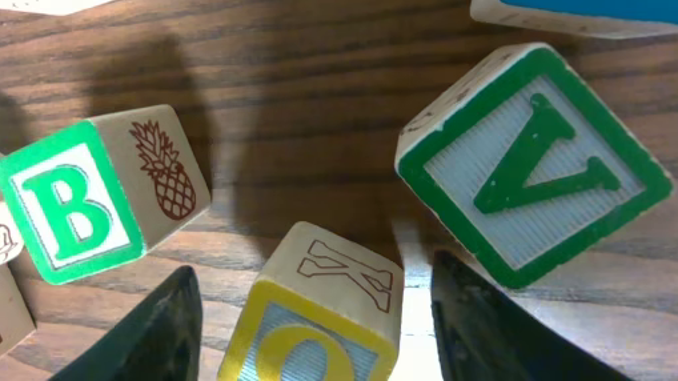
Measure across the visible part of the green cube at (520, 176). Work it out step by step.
True size ≈ 2.9 cm
Edge pixels: (456, 235), (601, 102)
Apparent size = √((601 − 456)² + (235 − 102)²) = 197 px
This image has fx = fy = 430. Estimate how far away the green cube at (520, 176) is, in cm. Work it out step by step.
Depth = focal length × true size / apparent size = 430 × 2.9 / 197 = 6.3 cm
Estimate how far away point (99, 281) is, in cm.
13.0
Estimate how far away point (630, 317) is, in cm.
9.4
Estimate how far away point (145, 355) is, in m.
0.066
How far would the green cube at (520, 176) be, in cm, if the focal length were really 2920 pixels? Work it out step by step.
Depth = focal length × true size / apparent size = 2920 × 2.9 / 197 = 43.0 cm
